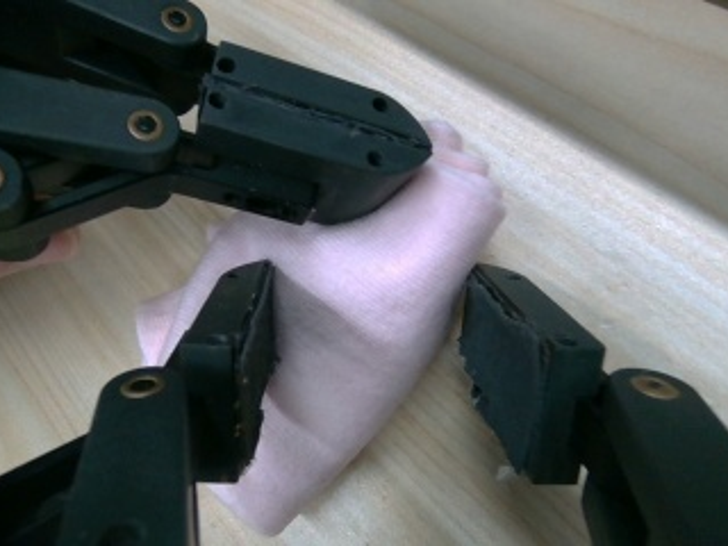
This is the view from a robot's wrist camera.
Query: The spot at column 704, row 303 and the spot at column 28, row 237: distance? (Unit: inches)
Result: 4.8
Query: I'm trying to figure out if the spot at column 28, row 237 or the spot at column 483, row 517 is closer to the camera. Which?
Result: spot at column 28, row 237
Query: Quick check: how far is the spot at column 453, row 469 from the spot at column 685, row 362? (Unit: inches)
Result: 2.0
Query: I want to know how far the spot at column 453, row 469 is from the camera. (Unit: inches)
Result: 4.2
